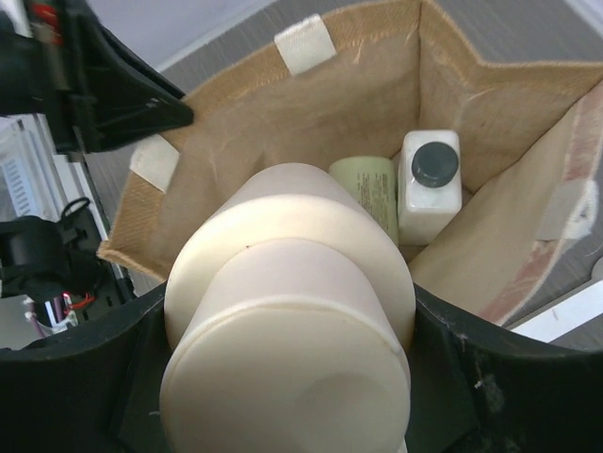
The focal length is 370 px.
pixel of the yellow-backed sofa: Not visible.
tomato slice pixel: Not in the image.
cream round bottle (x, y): 284,245
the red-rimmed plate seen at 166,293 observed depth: Red-rimmed plate not found.
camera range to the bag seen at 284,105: 32.9 cm.
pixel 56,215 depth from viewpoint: 56.7 cm.
